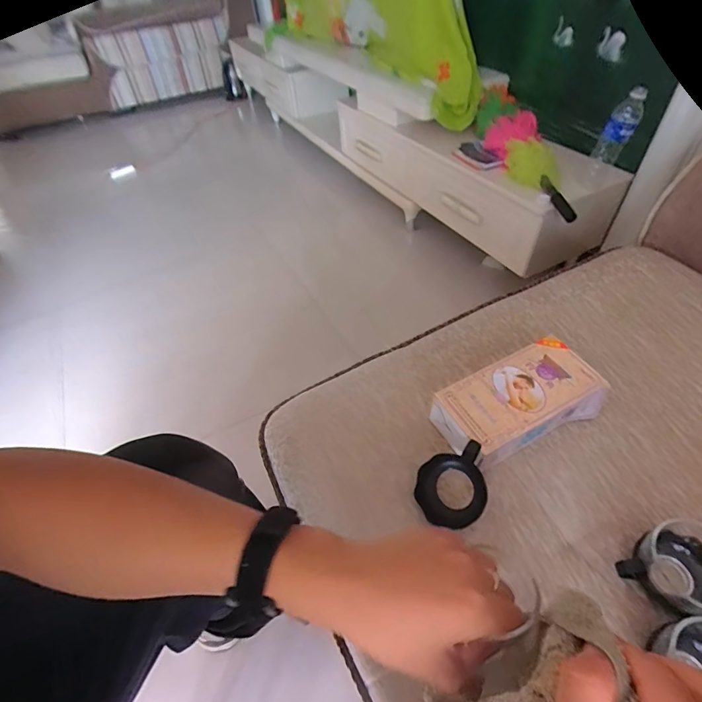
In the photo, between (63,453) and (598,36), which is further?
(598,36)

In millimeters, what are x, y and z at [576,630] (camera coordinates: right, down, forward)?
(128, 159, 225)

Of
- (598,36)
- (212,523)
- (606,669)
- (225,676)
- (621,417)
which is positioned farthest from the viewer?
(598,36)

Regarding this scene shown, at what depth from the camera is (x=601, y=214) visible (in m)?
1.05

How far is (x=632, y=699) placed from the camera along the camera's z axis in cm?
19.1

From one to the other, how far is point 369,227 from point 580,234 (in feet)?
2.65

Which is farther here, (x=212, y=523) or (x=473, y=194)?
(x=473, y=194)

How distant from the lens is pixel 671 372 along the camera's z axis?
1.818 ft

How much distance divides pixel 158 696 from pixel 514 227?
1.27m

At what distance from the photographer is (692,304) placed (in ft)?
2.05

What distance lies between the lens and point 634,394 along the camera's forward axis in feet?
1.76

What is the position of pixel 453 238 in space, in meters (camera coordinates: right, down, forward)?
(0.382, -0.421, 1.481)

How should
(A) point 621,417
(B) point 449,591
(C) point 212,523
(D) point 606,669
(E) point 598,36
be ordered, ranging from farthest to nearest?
(E) point 598,36, (A) point 621,417, (C) point 212,523, (B) point 449,591, (D) point 606,669

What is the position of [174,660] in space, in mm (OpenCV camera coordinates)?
(-309, 543, 695)

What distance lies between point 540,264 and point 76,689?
1177 millimetres

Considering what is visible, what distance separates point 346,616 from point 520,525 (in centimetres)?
26.2

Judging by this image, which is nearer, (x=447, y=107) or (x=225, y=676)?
(x=225, y=676)

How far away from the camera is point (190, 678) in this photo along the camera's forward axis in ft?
2.25

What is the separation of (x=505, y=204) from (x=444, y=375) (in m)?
0.73

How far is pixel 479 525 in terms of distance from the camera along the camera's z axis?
439mm

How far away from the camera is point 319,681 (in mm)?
682

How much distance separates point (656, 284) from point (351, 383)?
1.762ft

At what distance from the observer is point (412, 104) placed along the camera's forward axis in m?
1.55
